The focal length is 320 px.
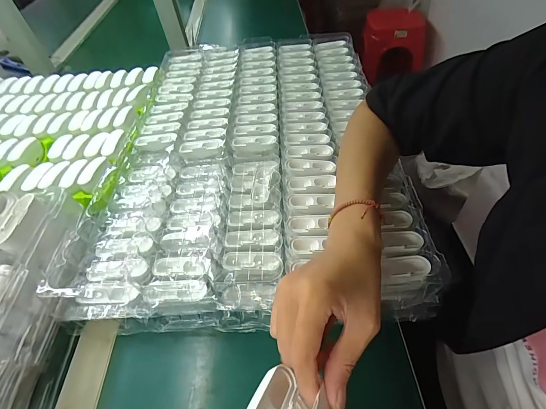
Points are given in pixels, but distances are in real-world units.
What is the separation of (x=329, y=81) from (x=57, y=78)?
58.9cm

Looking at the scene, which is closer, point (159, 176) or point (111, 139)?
point (159, 176)

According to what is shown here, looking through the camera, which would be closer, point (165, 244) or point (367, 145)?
point (367, 145)

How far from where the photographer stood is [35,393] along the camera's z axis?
1.026 feet

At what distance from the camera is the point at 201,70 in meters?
0.644

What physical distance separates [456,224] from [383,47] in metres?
0.901

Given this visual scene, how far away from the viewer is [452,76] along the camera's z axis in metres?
0.281

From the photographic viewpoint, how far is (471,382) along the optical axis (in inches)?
13.50

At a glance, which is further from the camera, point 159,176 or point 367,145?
point 159,176

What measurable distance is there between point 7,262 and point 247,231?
0.812 ft

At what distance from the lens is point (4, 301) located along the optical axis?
12.05 inches

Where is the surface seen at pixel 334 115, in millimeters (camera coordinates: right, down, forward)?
(97, -140, 500)

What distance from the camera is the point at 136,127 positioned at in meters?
0.518

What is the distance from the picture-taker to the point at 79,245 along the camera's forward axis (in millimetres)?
354

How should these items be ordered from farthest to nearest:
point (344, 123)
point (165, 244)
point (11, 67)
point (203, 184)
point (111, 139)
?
point (11, 67) > point (111, 139) > point (344, 123) > point (203, 184) > point (165, 244)

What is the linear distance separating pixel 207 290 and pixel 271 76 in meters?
0.429

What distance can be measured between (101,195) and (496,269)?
16.54 inches

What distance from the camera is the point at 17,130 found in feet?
1.971

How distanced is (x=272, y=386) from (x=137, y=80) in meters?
0.663

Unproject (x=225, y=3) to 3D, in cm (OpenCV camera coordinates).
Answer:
(-19.2, -83.5, 133.8)

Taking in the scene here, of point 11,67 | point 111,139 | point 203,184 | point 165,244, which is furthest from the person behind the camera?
point 11,67

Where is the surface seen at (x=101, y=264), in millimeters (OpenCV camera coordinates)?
(-188, 66, 363)

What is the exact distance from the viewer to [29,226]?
0.346 metres
